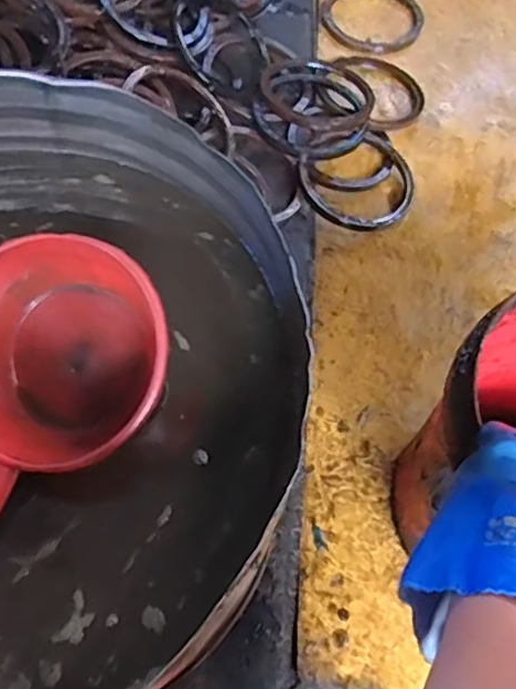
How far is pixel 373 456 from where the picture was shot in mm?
863

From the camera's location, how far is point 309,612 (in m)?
0.752

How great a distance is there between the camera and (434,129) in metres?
1.169

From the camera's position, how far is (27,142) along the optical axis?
2.161 ft

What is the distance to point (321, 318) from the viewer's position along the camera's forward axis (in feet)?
3.169

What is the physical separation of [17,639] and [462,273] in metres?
0.816

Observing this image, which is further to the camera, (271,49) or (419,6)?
(419,6)

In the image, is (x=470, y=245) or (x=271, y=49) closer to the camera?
(x=470, y=245)

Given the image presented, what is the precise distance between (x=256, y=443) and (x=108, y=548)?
0.144 metres

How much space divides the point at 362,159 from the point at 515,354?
48.3cm

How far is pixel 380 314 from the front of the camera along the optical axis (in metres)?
0.974

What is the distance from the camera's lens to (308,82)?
1.160 m

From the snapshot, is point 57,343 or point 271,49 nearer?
point 57,343

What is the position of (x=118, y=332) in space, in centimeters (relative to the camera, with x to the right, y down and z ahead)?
(-12.2, -1.0, 54.8)

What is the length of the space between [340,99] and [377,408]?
0.585m

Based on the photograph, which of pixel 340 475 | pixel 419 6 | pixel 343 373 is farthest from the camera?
pixel 419 6

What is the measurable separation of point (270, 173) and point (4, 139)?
1.669ft

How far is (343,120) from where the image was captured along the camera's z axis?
3.592ft

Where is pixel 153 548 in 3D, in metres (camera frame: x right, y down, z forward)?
(-0.081, 0.159, 0.487)

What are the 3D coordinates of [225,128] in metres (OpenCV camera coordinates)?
(-0.053, -0.342, 1.021)

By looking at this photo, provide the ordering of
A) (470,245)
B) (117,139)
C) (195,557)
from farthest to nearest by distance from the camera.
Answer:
(470,245) > (117,139) > (195,557)

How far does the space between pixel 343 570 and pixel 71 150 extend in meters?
0.581

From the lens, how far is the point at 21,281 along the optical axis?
0.527 m
